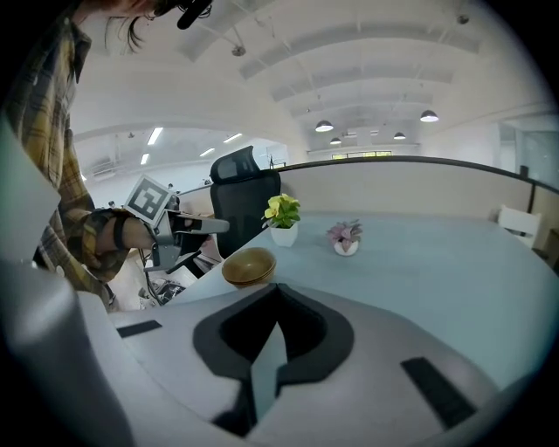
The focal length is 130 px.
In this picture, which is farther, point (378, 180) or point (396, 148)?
point (396, 148)

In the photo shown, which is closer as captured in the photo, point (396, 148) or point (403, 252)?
point (403, 252)

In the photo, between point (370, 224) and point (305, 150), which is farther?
point (305, 150)

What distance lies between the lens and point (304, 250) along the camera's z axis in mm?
378

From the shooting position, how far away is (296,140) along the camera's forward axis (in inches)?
185.21

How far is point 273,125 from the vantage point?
3.564 meters

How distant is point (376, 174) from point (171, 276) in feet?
7.749

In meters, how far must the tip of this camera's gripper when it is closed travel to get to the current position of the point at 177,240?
0.214

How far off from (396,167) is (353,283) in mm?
535

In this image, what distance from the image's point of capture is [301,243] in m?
0.417

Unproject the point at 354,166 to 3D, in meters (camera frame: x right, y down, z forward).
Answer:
(0.325, -0.242, 0.524)

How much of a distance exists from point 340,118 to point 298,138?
1.769 metres

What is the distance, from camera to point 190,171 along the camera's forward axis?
170.99 inches

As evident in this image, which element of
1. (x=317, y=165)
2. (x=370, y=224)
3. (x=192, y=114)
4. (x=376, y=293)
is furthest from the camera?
(x=192, y=114)

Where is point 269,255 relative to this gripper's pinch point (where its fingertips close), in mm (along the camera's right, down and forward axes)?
(-21, 29, 195)

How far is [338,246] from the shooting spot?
1.013ft

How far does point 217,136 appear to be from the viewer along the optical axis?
13.192ft

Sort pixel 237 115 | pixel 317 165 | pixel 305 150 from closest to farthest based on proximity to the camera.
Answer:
pixel 317 165, pixel 237 115, pixel 305 150

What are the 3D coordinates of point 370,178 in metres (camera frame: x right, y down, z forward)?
(0.396, -0.185, 0.507)

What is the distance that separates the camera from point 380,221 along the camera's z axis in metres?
0.455

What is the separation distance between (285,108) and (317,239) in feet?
16.260

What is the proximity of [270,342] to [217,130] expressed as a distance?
10.532ft

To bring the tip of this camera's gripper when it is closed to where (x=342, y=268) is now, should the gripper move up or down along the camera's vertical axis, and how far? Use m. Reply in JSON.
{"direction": "down", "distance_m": 0.059}

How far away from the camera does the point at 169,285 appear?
1086 millimetres

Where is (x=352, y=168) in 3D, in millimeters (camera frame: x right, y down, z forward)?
(318, -235, 529)

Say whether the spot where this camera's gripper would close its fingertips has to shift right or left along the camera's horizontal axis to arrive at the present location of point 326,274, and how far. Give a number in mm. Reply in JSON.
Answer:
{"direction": "right", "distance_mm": 106}

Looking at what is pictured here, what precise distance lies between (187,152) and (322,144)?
215.69 inches
